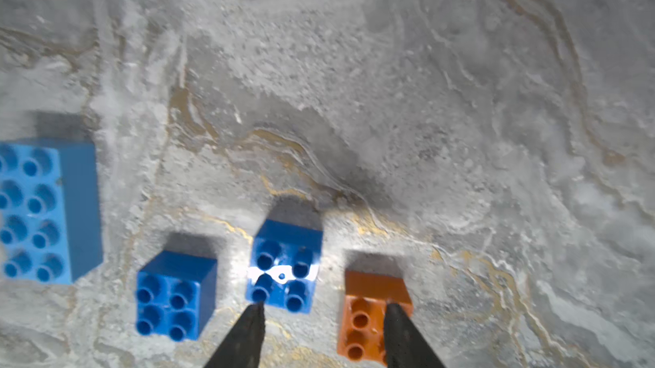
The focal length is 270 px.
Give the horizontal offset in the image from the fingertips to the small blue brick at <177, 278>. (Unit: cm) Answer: Left by 7.1 cm
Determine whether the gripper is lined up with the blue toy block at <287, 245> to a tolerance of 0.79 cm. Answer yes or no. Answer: No
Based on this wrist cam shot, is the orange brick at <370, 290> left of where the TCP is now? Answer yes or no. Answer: No
